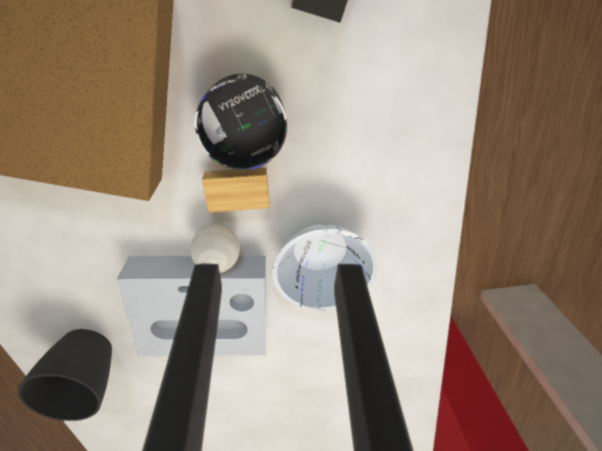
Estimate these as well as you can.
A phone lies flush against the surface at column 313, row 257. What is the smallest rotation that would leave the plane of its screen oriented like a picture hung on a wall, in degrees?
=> 90 degrees
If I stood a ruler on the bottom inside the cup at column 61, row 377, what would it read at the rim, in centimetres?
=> 6.0 cm
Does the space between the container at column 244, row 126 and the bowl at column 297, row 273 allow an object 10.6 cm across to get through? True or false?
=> False
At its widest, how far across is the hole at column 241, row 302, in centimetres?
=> 2.3 cm
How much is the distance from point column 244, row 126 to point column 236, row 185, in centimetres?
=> 4.7 cm
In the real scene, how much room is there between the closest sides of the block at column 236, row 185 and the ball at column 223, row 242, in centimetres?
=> 1.2 cm
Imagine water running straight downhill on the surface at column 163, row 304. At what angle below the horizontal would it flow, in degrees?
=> 0 degrees
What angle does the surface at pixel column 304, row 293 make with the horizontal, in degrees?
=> 65 degrees
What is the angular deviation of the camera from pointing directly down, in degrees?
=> 33 degrees
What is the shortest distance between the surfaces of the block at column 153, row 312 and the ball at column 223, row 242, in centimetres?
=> 0.3 cm
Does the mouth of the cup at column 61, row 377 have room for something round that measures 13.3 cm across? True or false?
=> False
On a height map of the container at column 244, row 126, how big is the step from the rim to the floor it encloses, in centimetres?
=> 2.1 cm
